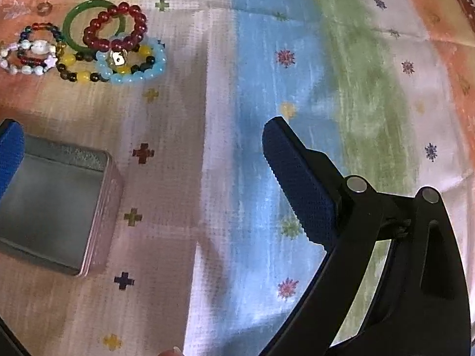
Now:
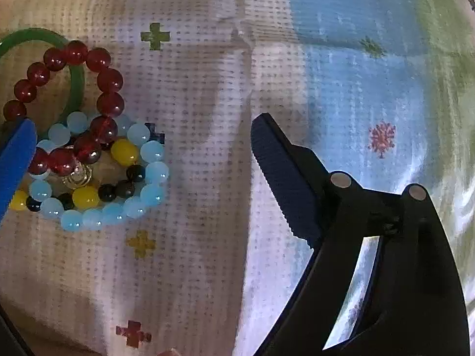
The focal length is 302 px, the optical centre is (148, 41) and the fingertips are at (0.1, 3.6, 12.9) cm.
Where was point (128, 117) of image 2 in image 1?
[147, 35]
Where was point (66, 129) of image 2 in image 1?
[116, 38]
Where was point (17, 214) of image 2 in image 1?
[82, 84]
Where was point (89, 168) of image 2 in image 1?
[126, 57]
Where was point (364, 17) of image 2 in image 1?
[277, 2]
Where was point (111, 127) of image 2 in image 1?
[139, 39]
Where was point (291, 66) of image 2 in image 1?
[227, 18]
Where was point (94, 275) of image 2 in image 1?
[123, 113]
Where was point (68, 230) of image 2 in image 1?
[113, 85]
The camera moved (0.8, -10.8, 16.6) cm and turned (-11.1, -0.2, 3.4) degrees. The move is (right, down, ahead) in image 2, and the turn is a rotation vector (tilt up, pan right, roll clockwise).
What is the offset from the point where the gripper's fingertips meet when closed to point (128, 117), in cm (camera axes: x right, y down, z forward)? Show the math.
Same point in image 1: (147, 35)
Lens distortion: small
Corrected for the turn = (147, 35) rotated by (11.1, 0.2, -3.4) degrees = (146, -24)
Parallax in y = -24 - 117 = -141 px
Pixels from centre = -24 - 41 = -65 px
Depth = (focal length × move down - pixels from centre × move ahead) / parallax = (302 × (-10.8) - (-65) × 16.6) / (-141) = (-3261.6 - (-1079)) / (-141) = -2182.6 / (-141) = 15.5 cm
Right of the camera = (x - centre x) × depth / focal length = (128 - 148) × 15.5 / 302 = -1.0 cm
Down from the camera = (y - centre y) × depth / focal length = (117 - 41) × 15.5 / 302 = 3.9 cm
Offset = (right, down, depth) - fingertips = (-1.0, 3.9, 15.5) - (0.1, 3.6, 12.9) = (-1.1, 0.3, 2.6) cm
Would the fingertips close on that exact spot? no
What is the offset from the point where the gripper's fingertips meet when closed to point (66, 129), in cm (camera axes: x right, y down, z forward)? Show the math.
Same point in image 1: (116, 38)
Lens distortion: small
Corrected for the turn = (116, 38) rotated by (11.1, 0.2, -3.4) degrees = (115, -19)
Parallax in y = -19 - 129 = -148 px
Pixels from centre = -19 - 41 = -60 px
Depth = (focal length × move down - pixels from centre × move ahead) / parallax = (302 × (-10.8) - (-60) × 16.6) / (-148) = (-3261.6 - (-996)) / (-148) = -2265.6 / (-148) = 15.3 cm
Right of the camera ≈ -4.4 cm
Down from the camera ≈ 4.7 cm
Offset = (right, down, depth) - fingertips = (-4.4, 4.7, 15.3) - (0.1, 3.6, 12.9) = (-4.5, 1.1, 2.4) cm
Would the fingertips close on that exact spot? no
